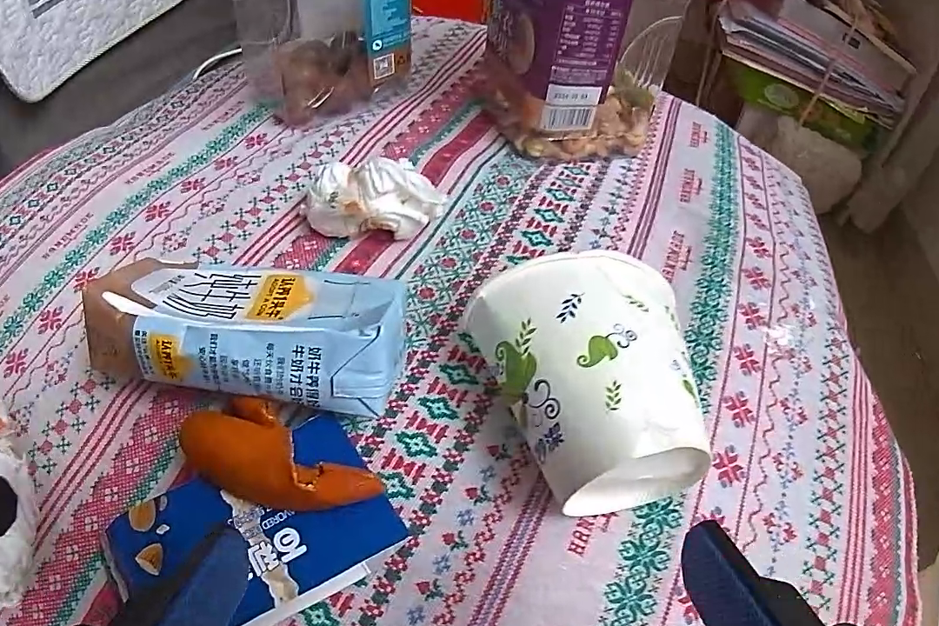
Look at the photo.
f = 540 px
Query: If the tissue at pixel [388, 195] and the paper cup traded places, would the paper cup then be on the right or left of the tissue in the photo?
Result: left
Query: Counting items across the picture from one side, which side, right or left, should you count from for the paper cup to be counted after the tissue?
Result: left
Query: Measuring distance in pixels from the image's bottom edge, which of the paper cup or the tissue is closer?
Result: the paper cup
